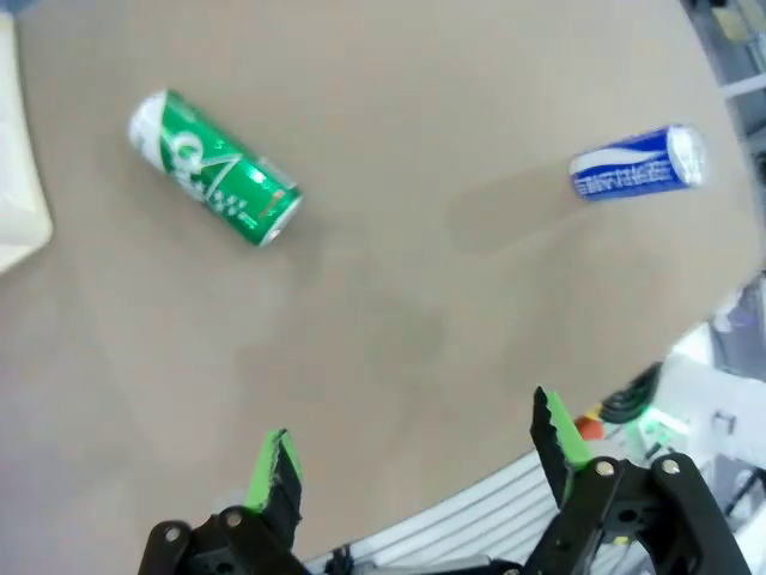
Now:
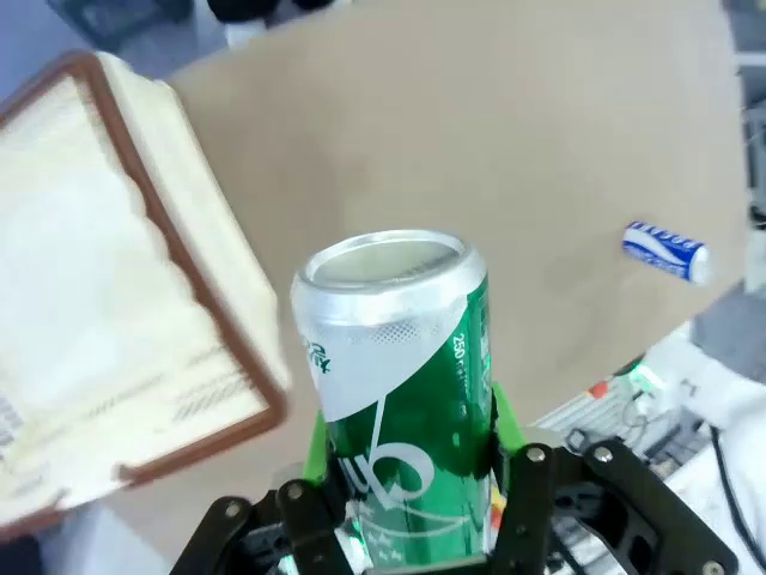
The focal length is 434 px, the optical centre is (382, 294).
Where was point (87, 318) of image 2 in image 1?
out of view
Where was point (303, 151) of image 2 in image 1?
[102, 60]
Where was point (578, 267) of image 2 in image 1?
[504, 210]
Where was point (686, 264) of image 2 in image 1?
[662, 152]
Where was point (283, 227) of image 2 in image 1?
[69, 145]
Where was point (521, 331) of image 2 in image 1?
[420, 310]
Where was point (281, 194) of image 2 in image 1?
[73, 108]
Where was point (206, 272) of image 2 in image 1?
out of view
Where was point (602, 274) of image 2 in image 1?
[549, 226]
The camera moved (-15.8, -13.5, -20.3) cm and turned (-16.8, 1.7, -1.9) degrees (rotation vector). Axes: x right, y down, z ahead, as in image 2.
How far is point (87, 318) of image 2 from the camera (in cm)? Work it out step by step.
Same point in image 1: out of view, so can't triangulate
Depth ≈ 38.5 cm
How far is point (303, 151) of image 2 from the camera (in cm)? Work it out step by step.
Same point in image 1: (102, 60)
Lens distortion: too large to triangulate
Depth ≈ 39.7 cm
